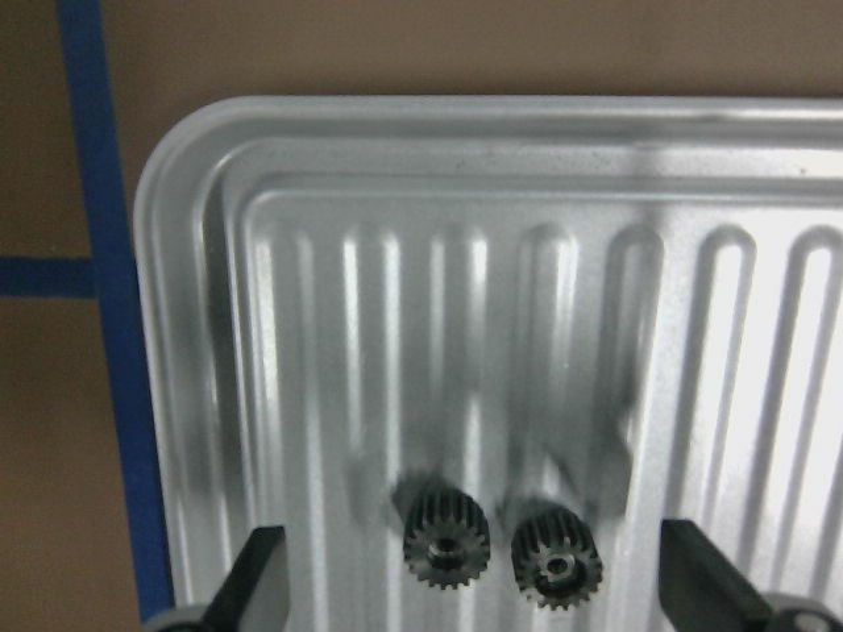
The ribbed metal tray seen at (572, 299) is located 67 mm from the end effector's fingertips.
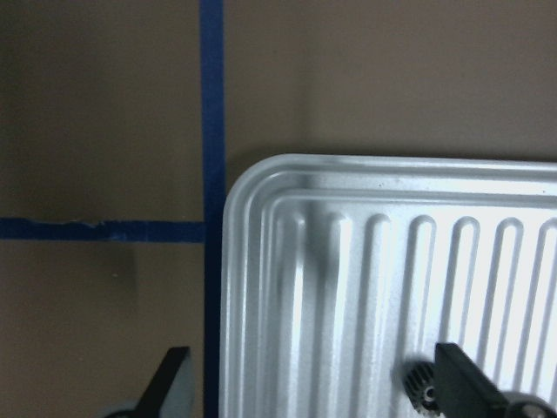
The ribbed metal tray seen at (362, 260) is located 53 mm from the end effector's fingertips.
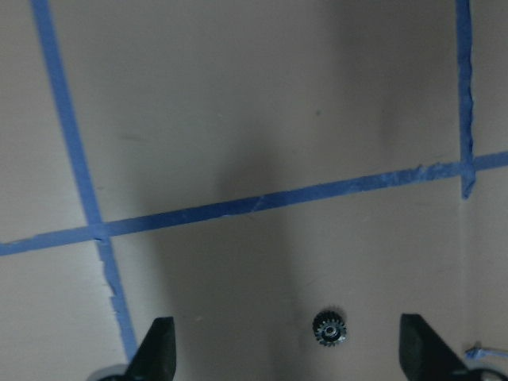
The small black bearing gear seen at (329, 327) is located 108 mm from the end effector's fingertips.
